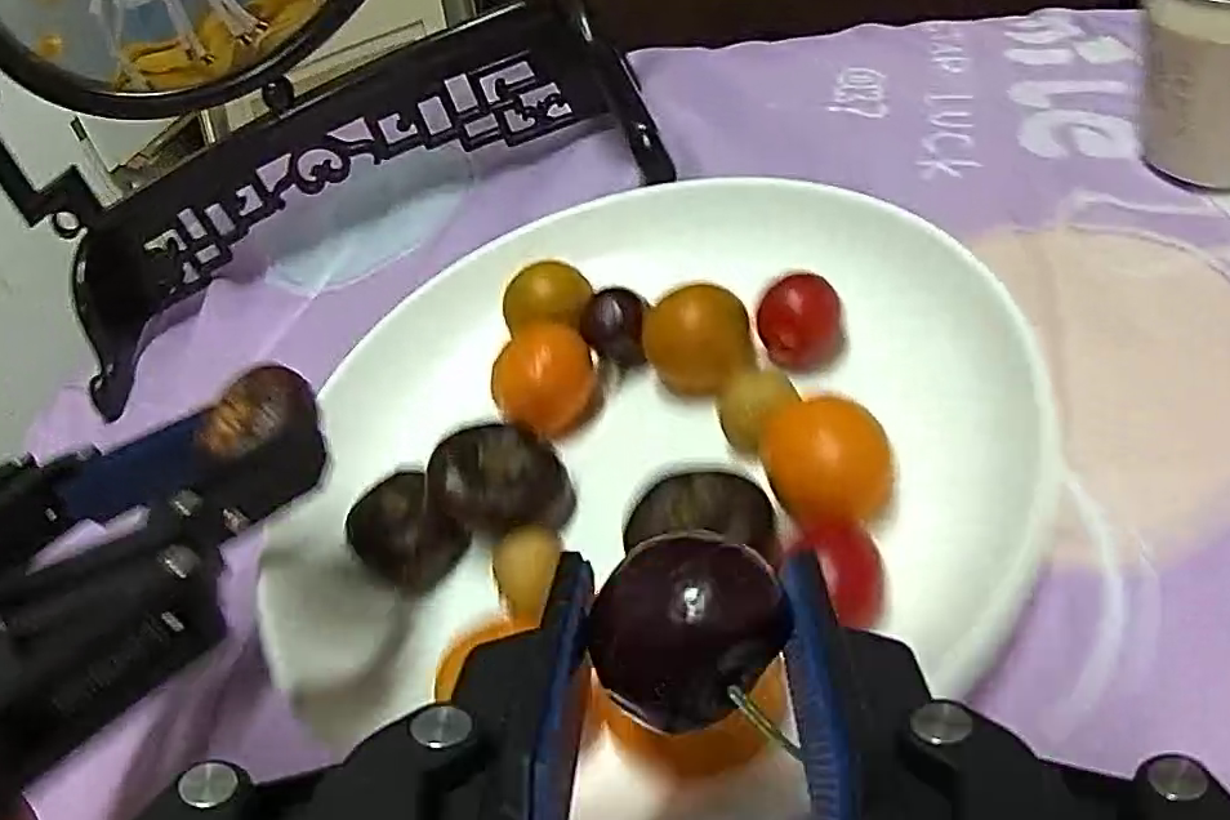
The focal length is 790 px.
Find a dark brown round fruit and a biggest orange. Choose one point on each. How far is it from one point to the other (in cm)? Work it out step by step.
Dark brown round fruit: pixel (406, 543), depth ≈ 23.5 cm
Biggest orange: pixel (829, 460), depth ≈ 20.7 cm
Difference in the image plane ≈ 13.0 cm
Depth difference = 23.5 - 20.7 = 2.8 cm
Total distance = √(difference in the image plane² + depth difference²) = √(13.0² + 2.8²) = 13.3 cm
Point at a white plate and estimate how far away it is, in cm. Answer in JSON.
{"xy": [944, 356], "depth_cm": 24.5}
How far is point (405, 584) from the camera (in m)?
0.240
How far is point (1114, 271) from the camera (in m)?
0.273
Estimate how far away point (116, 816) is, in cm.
20.1
